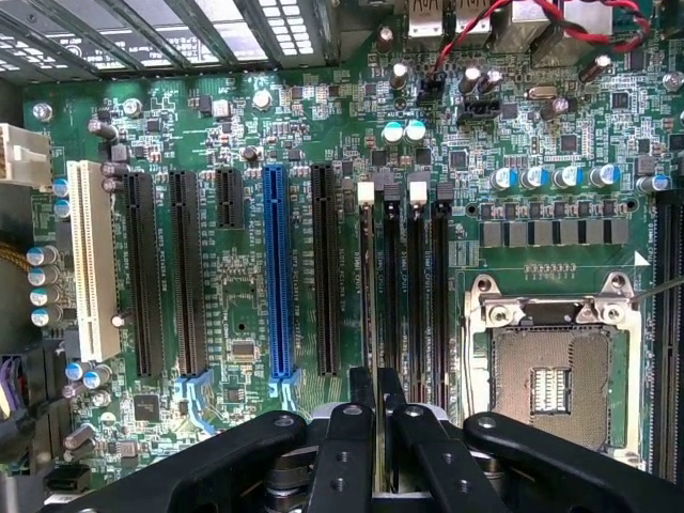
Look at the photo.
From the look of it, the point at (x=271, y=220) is 18cm from the camera.
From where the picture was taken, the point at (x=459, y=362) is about 18cm away.
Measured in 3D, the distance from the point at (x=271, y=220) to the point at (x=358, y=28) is 9cm.
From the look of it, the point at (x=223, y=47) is 16cm from the camera.
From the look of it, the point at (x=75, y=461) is 20cm from the camera.
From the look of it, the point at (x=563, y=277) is 18cm from the camera.
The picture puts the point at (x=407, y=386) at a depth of 18cm.
